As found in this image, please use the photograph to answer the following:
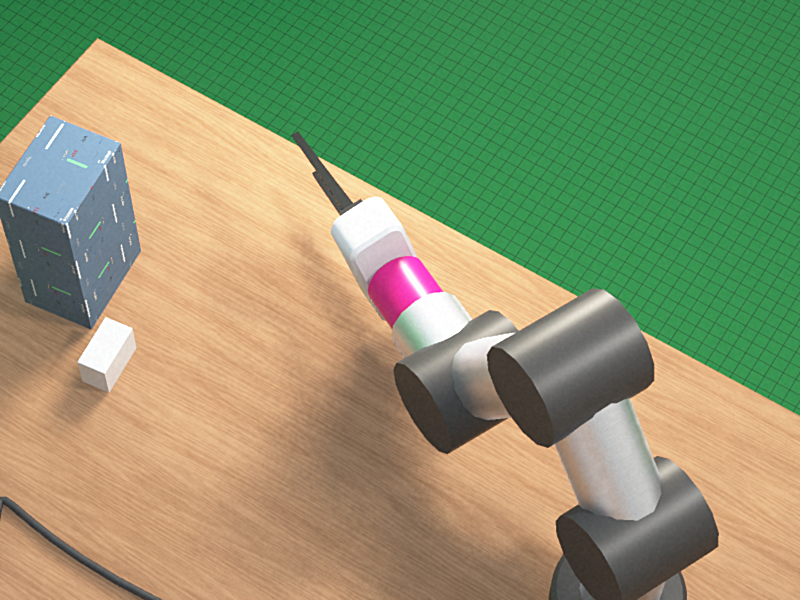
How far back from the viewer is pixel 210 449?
5.223 feet

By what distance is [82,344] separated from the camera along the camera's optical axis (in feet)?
5.389

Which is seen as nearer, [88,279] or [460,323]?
[460,323]

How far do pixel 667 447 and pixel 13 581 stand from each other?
55.2 cm

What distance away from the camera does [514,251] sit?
256.0 centimetres

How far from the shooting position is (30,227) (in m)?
1.539

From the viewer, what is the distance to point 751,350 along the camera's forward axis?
248.6cm

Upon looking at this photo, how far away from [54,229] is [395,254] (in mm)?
276

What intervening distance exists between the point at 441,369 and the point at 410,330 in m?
0.060

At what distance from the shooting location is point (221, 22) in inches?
108.57

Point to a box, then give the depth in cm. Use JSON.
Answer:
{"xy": [70, 221], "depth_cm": 151.4}

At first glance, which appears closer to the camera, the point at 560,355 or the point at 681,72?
the point at 560,355

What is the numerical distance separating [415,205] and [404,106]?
17.0cm

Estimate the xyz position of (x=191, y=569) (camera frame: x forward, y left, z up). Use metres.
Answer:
(1.535, 0.169, -0.219)

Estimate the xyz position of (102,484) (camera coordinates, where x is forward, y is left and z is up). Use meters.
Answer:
(1.574, 0.247, -0.153)

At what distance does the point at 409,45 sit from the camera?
2.741 meters

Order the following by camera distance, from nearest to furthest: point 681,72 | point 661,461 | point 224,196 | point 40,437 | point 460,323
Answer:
point 661,461 → point 460,323 → point 40,437 → point 224,196 → point 681,72

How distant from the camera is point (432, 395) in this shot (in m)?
1.448
